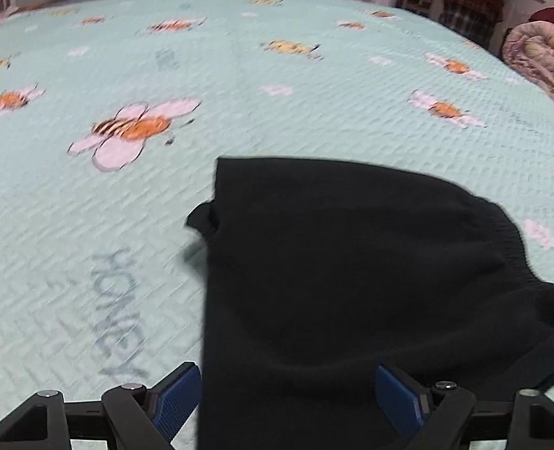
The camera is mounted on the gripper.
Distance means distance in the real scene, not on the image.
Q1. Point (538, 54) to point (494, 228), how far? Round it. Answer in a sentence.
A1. distance from point (538, 54) to point (494, 228) is roughly 161 centimetres

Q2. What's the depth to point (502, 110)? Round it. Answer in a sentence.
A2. The camera is separated from point (502, 110) by 71 centimetres.

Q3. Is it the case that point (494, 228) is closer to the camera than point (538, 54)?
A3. Yes

